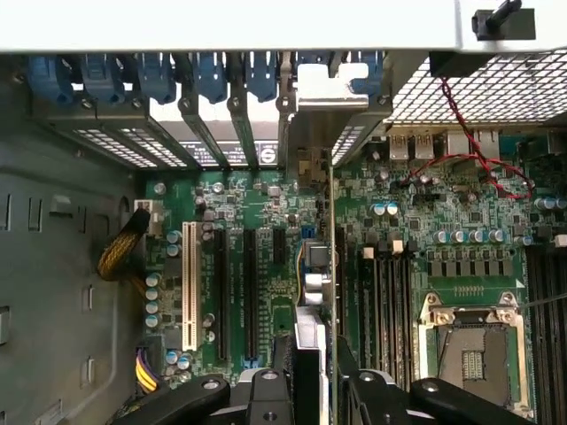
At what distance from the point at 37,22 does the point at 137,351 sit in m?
0.186

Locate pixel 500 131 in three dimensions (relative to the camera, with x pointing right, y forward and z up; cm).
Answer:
(14.7, 23.3, 5.8)

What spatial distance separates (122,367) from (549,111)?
30.6 cm

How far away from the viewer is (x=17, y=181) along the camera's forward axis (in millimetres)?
137

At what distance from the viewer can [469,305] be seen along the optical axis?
24.9cm

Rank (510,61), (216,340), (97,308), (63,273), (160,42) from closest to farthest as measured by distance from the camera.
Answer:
(160,42)
(510,61)
(63,273)
(97,308)
(216,340)

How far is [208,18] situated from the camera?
103 millimetres

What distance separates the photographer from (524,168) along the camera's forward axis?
258 millimetres

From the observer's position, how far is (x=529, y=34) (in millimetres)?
106

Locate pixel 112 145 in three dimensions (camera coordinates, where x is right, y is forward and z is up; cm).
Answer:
(-9.0, 18.3, 3.8)

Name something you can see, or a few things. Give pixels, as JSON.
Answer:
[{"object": "graphics card", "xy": [316, 283]}]

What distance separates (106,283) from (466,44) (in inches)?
8.38

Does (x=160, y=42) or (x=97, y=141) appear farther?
(x=97, y=141)

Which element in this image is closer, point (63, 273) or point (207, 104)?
point (207, 104)

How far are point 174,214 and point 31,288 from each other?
0.114m

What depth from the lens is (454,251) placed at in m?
0.252

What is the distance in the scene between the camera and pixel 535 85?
0.547 feet

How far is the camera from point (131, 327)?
0.776 feet
